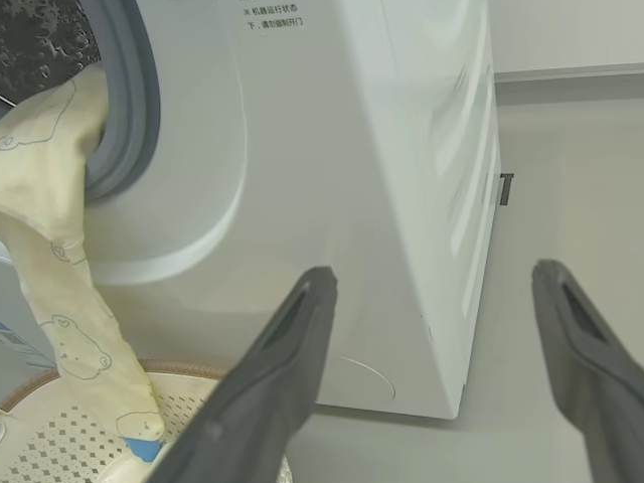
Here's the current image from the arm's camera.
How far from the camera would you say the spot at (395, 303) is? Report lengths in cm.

About 37.6 cm.

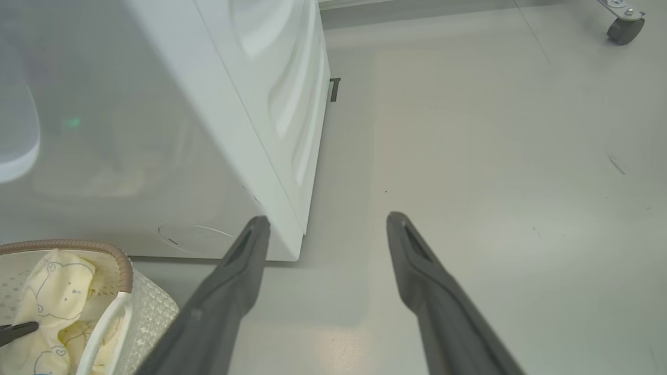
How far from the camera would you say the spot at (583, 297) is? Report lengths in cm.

About 33.2 cm.

